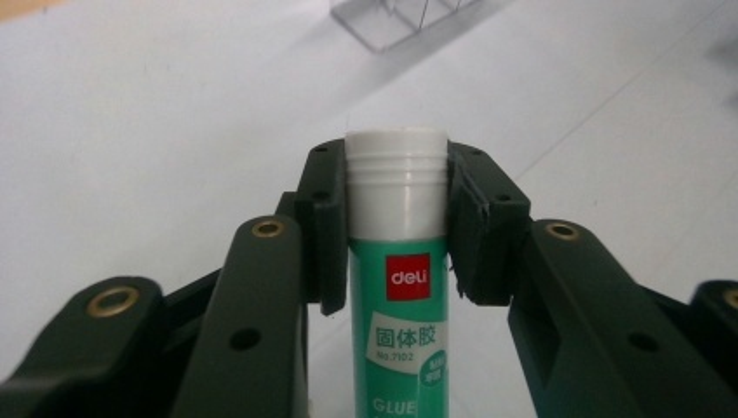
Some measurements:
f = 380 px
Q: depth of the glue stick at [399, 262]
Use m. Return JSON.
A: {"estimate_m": 0.093}
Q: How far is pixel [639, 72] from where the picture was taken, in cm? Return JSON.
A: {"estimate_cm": 29.2}
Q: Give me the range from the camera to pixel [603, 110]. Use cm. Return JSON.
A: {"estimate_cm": 27.0}
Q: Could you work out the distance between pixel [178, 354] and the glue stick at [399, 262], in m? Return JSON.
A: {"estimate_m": 0.051}
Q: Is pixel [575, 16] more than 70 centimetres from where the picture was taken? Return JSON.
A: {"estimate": false}
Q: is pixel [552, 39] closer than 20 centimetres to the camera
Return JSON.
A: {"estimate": false}
